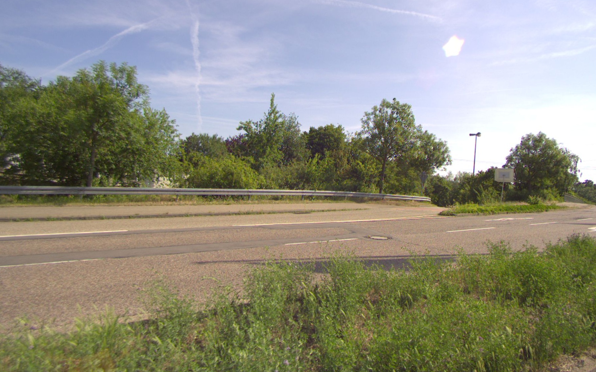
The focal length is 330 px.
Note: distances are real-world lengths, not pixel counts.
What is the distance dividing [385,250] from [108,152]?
17555mm

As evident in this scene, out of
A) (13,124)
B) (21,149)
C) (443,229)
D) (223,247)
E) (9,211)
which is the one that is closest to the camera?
(223,247)

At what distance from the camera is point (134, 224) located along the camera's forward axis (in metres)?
9.96

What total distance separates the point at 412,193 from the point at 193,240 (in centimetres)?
2893

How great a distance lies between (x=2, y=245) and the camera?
21.5ft

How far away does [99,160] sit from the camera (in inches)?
713

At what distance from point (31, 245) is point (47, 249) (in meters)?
0.78

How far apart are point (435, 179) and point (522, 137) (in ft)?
131

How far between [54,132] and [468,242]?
1988 centimetres

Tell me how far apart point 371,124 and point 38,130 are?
22242 millimetres

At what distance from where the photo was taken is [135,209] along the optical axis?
13295mm

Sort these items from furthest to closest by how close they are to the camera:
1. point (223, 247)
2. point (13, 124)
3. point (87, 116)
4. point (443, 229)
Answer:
point (13, 124)
point (87, 116)
point (443, 229)
point (223, 247)

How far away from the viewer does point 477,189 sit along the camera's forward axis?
151 feet

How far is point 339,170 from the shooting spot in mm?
42357

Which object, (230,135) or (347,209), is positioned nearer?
(347,209)

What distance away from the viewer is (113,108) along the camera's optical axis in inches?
550

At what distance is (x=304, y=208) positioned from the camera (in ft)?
55.1

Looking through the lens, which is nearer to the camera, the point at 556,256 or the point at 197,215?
the point at 556,256

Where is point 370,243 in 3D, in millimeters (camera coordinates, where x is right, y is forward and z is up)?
(1636, 7461, -1253)

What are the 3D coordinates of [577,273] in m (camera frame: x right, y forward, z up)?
(3.75, 4.38, -1.13)

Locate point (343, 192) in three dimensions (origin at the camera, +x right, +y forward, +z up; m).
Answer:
(3.29, 23.81, -0.47)

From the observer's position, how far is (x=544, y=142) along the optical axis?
35.6m
